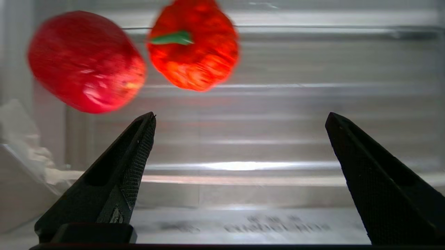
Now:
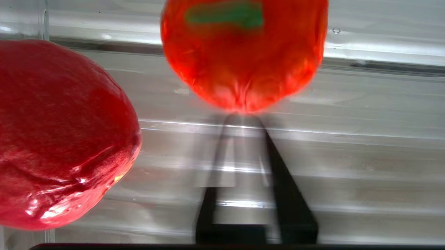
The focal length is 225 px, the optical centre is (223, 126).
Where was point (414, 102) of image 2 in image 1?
[334, 54]
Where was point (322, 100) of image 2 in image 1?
[271, 58]
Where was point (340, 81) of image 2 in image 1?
[282, 45]
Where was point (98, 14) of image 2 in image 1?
[125, 15]
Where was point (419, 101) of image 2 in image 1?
[337, 53]
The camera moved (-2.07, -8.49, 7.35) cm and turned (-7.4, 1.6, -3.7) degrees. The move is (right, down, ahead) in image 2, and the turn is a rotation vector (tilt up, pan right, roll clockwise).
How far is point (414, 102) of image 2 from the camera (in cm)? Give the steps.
Same point in image 1: (334, 54)
Lens distortion: small
Without the rotation = (334, 54) rotated by (7.4, -1.6, 3.7) degrees = (337, 29)
Parallax in x = 337 − 414 = -77 px
Pixels from centre = 337 − 223 = 114 px
Depth = (focal length × move right − pixels from centre × move ahead) / parallax = (225 × (-2.07) − 114 × 7.35) / (-77) = (-465.75 − 837.9) / (-77) = -1303.65 / (-77) = 16.9 cm
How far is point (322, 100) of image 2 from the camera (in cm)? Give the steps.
Same point in image 1: (271, 58)
Lens distortion: small
Without the rotation = (271, 58) rotated by (7.4, -1.6, 3.7) degrees = (272, 29)
Parallax in y = 29 − 100 = -71 px
Pixels from centre = 29 − 126 = -97 px
Depth = (focal length × move down − pixels from centre × move ahead) / parallax = (225 × (-8.49) − (-97) × 7.35) / (-71) = (-1910.25 − (-712.95)) / (-71) = -1197.3 / (-71) = 16.9 cm
